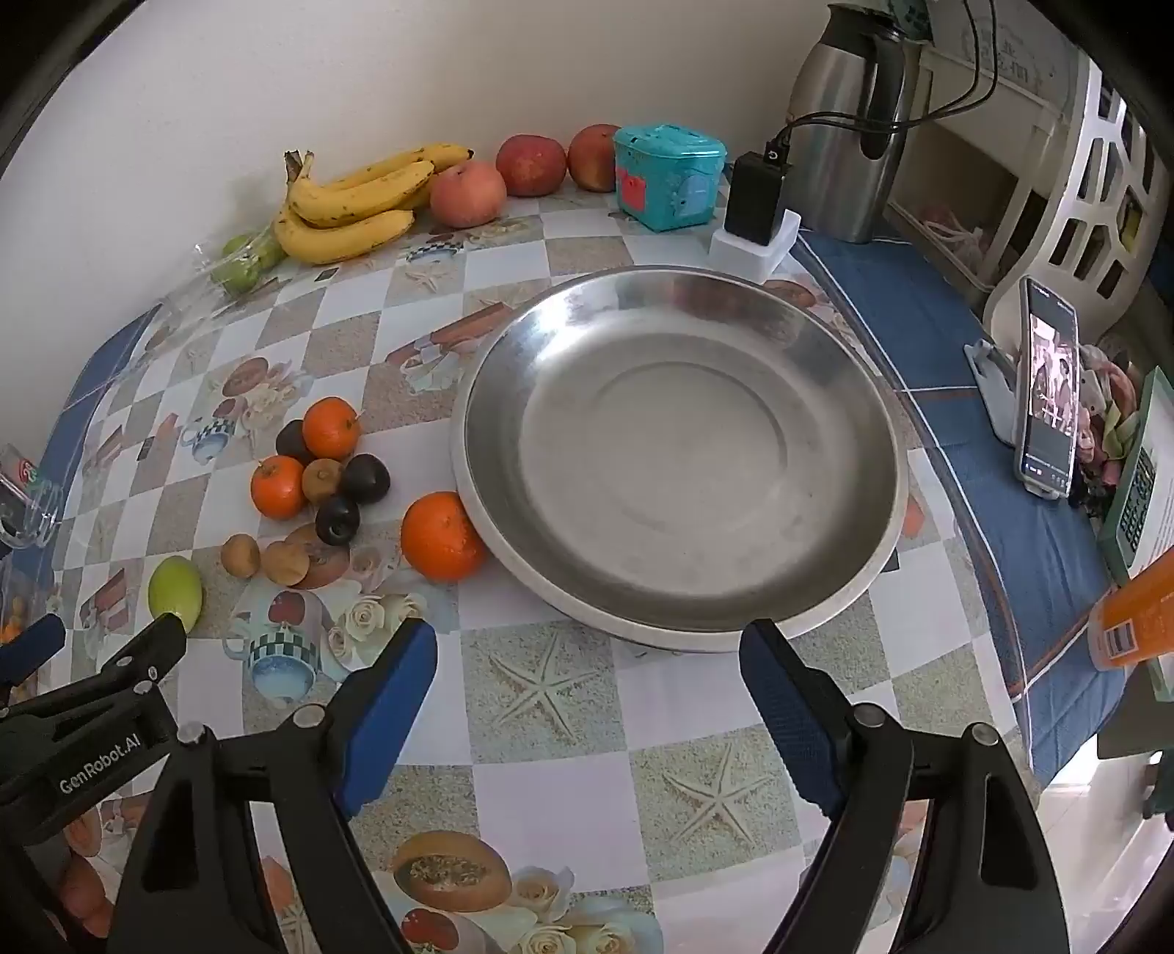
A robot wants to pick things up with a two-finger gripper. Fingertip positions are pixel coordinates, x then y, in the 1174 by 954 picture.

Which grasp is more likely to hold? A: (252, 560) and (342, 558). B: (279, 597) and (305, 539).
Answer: B

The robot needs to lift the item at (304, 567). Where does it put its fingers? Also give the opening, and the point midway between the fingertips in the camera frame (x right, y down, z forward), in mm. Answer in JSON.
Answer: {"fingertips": [[285, 605], [299, 533]], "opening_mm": 41, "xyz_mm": [-156, 34, 202]}

